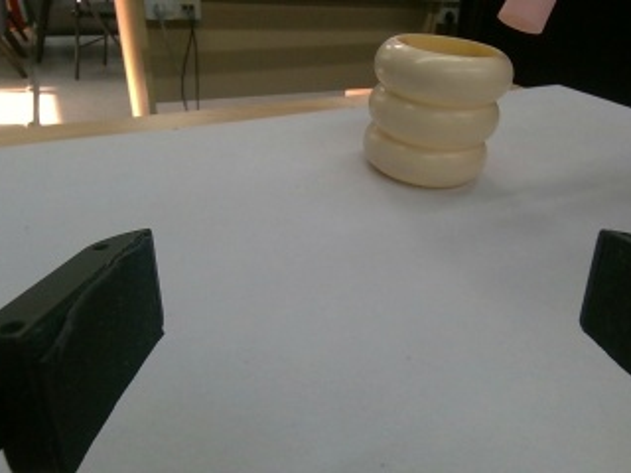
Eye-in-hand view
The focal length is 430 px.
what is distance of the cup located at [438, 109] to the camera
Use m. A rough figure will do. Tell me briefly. The cup located at [438, 109] is at a depth of 0.30 m.
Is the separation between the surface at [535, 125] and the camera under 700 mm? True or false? true
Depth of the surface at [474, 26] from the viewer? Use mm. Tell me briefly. Measured from the camera, the surface at [474, 26] is 1346 mm away.
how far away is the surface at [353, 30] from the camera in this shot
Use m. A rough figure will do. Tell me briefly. The estimated depth of the surface at [353, 30] from the camera is 1.62 m.
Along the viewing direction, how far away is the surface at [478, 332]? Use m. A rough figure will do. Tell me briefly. The camera is separated from the surface at [478, 332] by 0.21 m.
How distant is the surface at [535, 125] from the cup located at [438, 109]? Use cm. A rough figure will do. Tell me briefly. As the crow flies, the cup located at [438, 109] to the surface at [535, 125] is 26 cm.
